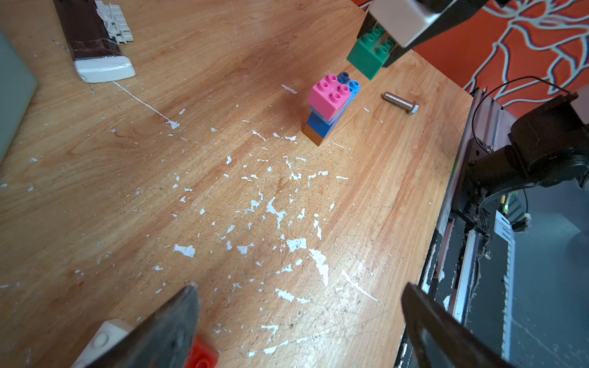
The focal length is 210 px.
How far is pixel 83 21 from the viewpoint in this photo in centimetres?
25.4

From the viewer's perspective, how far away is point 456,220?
31.7cm

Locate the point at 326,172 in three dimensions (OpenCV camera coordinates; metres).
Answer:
(0.040, -0.007, 0.283)

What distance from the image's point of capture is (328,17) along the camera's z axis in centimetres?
46.6

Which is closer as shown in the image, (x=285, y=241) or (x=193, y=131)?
(x=285, y=241)

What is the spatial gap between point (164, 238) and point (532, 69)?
0.778 meters

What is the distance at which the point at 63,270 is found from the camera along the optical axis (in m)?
0.167

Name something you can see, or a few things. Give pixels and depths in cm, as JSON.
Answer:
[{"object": "red brick", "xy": [201, 353], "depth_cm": 15.5}, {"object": "green brick", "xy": [368, 54], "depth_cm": 15.8}, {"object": "partly built spoon", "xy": [329, 108], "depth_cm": 21.7}, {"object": "white brick", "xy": [105, 335], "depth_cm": 14.5}]

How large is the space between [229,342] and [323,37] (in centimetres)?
48.5

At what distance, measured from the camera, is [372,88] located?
0.399 metres

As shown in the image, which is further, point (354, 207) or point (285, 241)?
point (354, 207)

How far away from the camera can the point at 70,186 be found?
19.3cm

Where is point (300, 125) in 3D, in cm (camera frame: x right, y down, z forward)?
(0.4, -7.3, 30.6)

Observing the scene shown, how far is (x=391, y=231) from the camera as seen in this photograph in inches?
10.79

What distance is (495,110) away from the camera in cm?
51.0

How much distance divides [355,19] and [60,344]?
2.190ft

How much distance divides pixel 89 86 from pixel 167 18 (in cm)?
15.9

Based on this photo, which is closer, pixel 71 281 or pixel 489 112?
pixel 71 281
